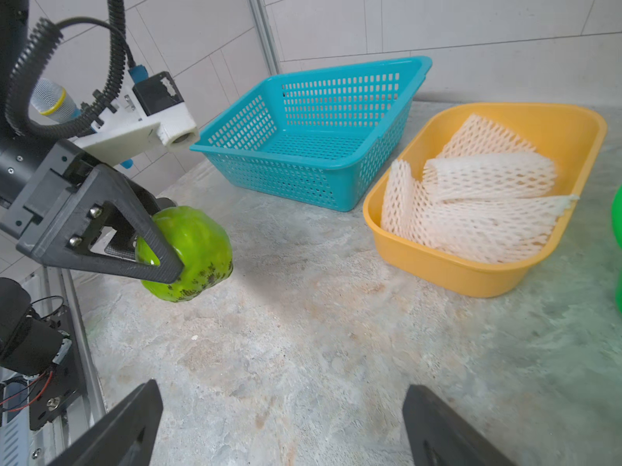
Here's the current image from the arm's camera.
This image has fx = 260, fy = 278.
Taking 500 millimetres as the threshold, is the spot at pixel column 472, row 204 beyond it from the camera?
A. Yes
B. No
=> B
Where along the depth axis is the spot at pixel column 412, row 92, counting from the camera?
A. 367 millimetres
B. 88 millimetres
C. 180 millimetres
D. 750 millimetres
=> A
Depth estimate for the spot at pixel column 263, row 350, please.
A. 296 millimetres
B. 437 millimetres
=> A
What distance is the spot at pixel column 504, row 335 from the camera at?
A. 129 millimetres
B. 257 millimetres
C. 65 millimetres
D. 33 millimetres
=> B
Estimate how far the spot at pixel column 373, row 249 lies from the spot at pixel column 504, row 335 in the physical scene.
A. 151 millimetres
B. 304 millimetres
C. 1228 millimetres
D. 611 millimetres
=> A
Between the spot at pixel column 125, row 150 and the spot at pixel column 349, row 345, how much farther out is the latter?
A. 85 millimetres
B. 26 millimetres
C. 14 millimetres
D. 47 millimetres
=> A
